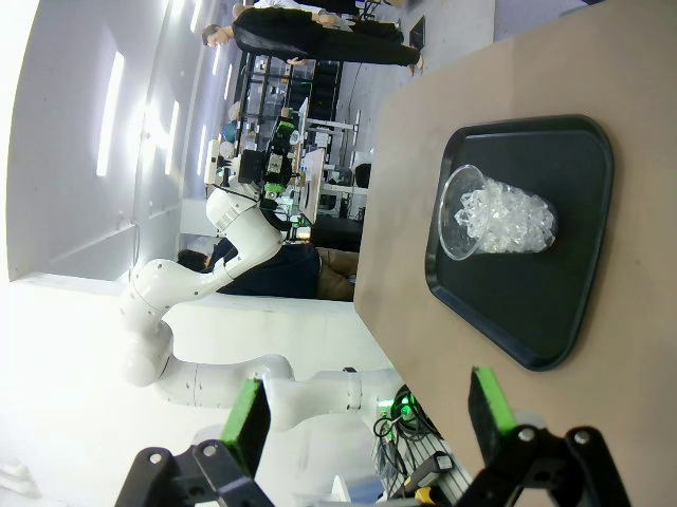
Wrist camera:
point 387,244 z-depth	30.5 inches
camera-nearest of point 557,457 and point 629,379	Point 557,457
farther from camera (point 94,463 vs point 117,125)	Point 117,125
